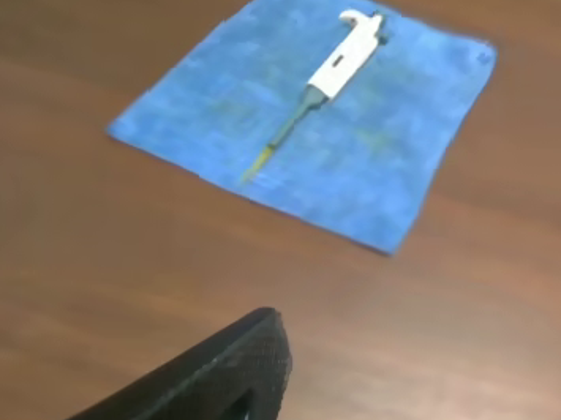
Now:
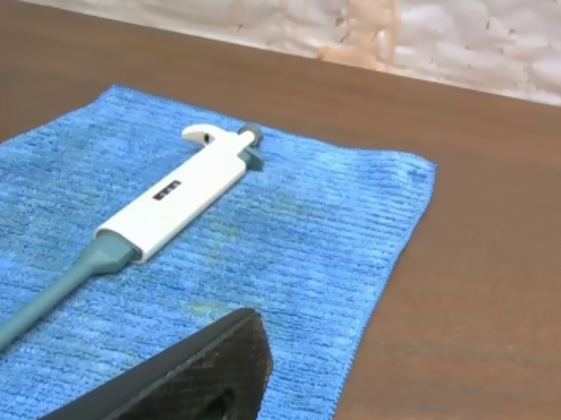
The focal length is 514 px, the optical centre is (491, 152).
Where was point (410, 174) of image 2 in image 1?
[478, 58]
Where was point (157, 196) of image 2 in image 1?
[333, 64]
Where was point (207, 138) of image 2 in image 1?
[353, 21]
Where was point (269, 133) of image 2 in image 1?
[390, 14]
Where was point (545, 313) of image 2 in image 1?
[544, 163]
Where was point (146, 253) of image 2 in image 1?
[330, 98]
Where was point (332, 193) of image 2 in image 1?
[429, 67]
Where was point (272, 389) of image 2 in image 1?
[396, 179]
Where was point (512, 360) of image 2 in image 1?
[518, 186]
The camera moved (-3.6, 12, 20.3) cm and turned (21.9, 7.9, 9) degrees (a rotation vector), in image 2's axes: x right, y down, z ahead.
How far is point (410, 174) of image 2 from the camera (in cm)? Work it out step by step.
In image 1: (478, 58)
Lens distortion: small
Corrected for the turn = (478, 58) rotated by (-21.9, -7.9, -9) degrees = (406, 266)
Shift in y = 266 − 174 = 92 px
Pixels from centre = 266 − 152 = 114 px
Depth = (focal length × move down − pixels from centre × move ahead) ÷ shift = (514 × 12 − 114 × 20.3) ÷ 92 = (6168 − 2314.2) ÷ 92 = 3853.8 ÷ 92 = 41.9 cm
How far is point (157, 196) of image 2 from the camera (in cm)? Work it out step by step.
In image 1: (333, 64)
Lens distortion: small
Corrected for the turn = (333, 64) rotated by (-21.9, -7.9, -9) degrees = (250, 297)
Shift in y = 297 − 196 = 101 px
Pixels from centre = 297 − 152 = 145 px
Depth = (focal length × move down − pixels from centre × move ahead) ÷ shift = (514 × 12 − 145 × 20.3) ÷ 101 = (6168 − 2943.5) ÷ 101 = 3224.5 ÷ 101 = 31.9 cm
